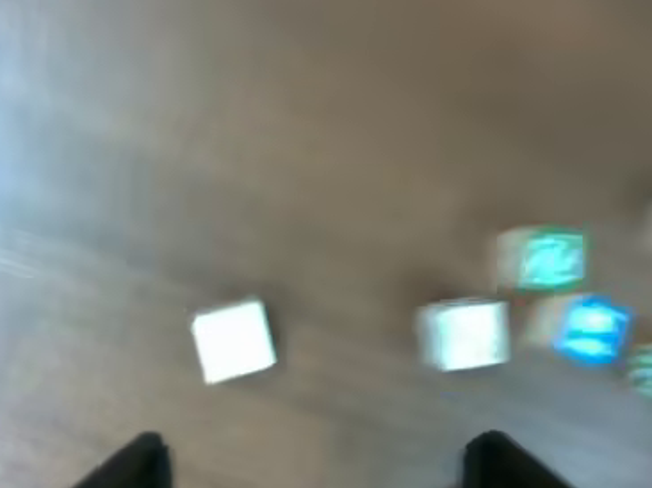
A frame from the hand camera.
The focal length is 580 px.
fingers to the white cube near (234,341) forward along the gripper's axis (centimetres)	16.1
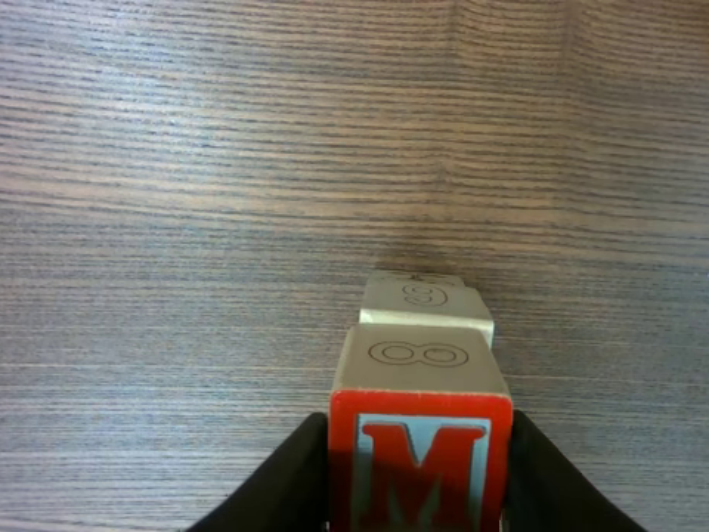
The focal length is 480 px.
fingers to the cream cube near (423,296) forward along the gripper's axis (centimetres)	4.0
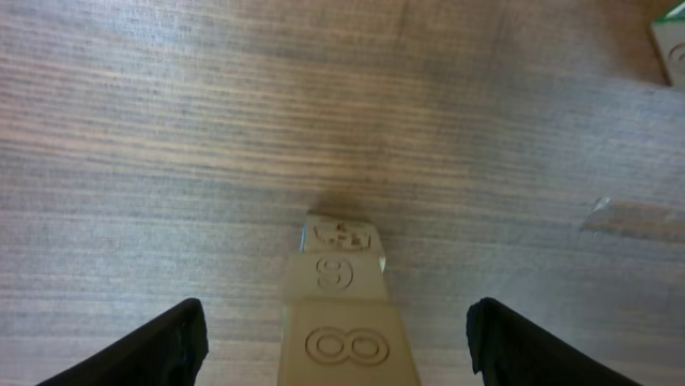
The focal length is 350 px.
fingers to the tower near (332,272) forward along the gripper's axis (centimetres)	1.6
